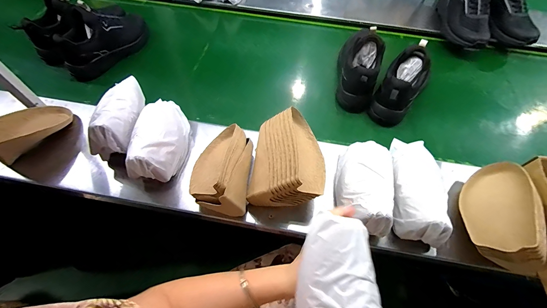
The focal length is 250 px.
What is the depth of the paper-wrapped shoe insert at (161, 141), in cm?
56.1
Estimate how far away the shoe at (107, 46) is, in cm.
78.7
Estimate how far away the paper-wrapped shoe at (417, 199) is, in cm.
51.1
